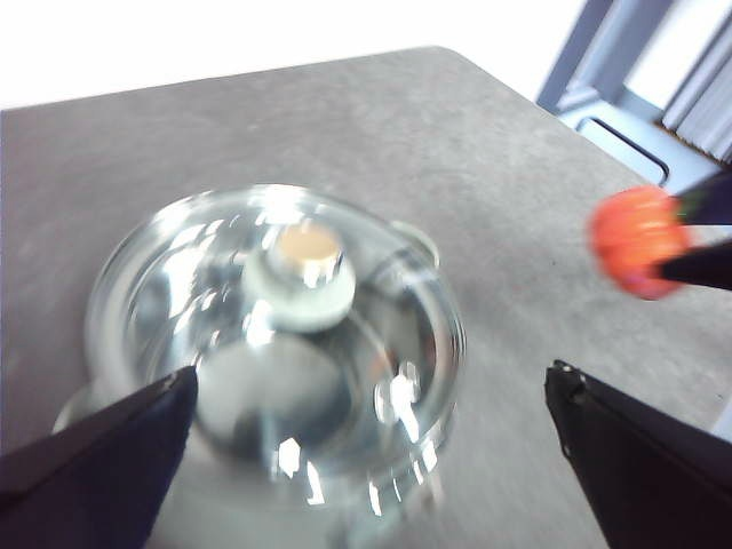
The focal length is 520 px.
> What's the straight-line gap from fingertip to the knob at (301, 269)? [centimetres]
18.0 centimetres
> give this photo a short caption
shiny lidded pot on a grey table
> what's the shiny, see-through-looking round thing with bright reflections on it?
it looks like the domed lid of a pot.
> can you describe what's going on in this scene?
a shiny, rounded pot with a lid sits on a grey tabletop, with dark gripper fingers reaching in from the bottom corners. off to the right, a blurry orange-red object is next to some other dark parts. the background past the table is bright, with some pale grey structure in the top right corner.
